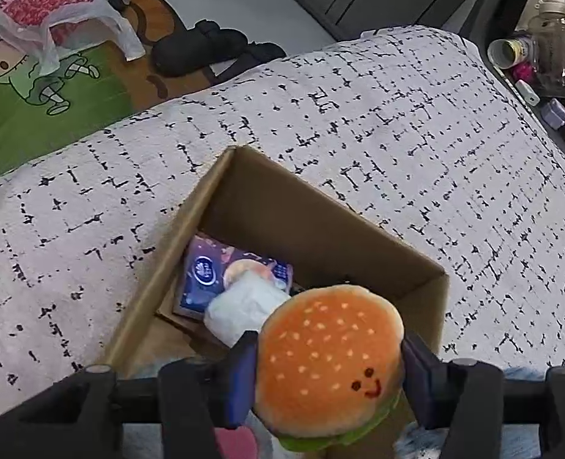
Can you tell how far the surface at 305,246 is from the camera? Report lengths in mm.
Approx. 292 mm.
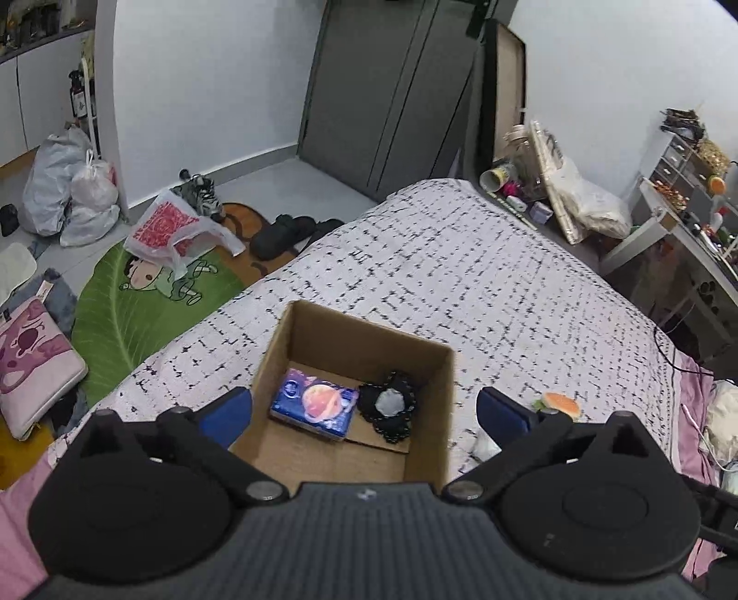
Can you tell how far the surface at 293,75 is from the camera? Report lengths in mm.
Approx. 1237 mm.
